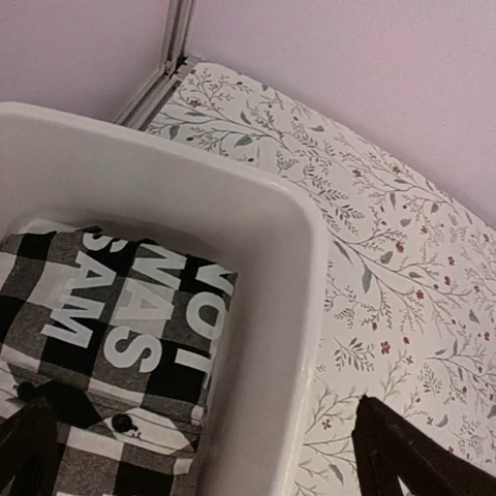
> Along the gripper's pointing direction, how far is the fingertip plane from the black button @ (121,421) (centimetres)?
6.6 cm
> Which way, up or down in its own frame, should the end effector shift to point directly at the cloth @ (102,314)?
down
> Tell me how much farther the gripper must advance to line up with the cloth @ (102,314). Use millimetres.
123 mm
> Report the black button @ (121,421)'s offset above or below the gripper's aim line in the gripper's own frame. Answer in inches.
3.8 in down
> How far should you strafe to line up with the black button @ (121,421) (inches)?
2.0 in to the left
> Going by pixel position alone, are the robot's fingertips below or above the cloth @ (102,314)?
below
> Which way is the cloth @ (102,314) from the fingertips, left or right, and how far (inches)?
2.7 in to the left
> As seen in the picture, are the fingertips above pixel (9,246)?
no
